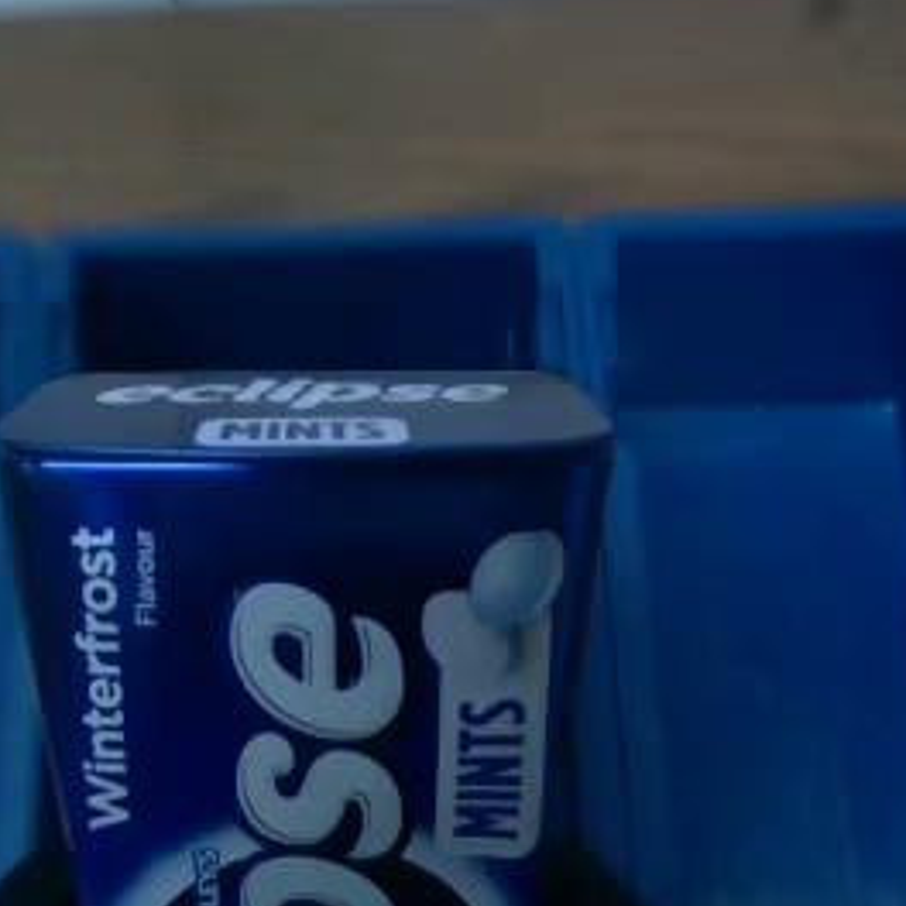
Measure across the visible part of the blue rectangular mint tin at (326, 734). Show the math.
True size ≈ 3.1 cm
Edge pixels: (45, 737), (560, 732)
Size in the image = √((560 − 45)² + (737 − 732)²) = 515 px
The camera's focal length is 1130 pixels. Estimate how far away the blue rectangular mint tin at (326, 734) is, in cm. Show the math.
Depth = focal length × true size ÷ size in the image = 1130 × 3.1 ÷ 515 = 6.8 cm
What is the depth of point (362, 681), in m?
0.065
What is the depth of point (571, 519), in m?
0.063
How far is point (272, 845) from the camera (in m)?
0.068
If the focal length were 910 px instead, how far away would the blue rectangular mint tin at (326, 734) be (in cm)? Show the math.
Depth = focal length × true size ÷ size in the image = 910 × 3.1 ÷ 515 = 5.5 cm
